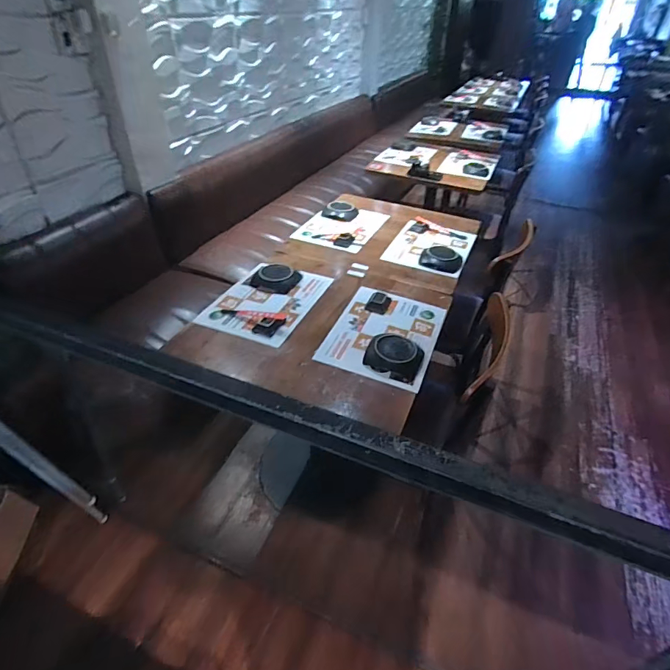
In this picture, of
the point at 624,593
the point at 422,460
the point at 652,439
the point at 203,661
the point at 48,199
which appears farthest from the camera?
the point at 652,439

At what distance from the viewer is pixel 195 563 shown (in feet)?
4.68

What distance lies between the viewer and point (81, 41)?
59.18 inches

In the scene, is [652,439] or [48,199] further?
[652,439]

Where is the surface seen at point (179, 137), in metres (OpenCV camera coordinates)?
(-0.759, -0.967, 2.037)

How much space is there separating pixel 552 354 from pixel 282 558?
1702 millimetres

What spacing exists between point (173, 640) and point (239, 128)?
2.42 meters

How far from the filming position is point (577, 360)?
2.20m

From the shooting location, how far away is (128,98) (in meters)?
1.68

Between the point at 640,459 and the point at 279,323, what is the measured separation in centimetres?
159.1

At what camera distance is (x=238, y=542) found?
147.1cm

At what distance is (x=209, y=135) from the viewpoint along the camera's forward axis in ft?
7.33

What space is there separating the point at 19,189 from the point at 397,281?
1.39 meters

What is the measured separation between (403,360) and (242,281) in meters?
0.64

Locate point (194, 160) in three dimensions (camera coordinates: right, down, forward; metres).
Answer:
(-0.728, -0.902, 2.156)

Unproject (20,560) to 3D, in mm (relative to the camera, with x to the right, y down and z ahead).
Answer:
(-974, 697, 1290)

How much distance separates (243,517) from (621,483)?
1481 mm

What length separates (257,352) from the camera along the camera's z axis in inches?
45.20

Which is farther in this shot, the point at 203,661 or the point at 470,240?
the point at 470,240

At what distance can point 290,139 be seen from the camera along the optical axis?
106.22 inches

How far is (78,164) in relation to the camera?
1667 mm

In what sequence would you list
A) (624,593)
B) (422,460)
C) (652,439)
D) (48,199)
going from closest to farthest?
(422,460) → (624,593) → (48,199) → (652,439)

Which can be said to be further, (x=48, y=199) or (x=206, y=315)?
(x=48, y=199)
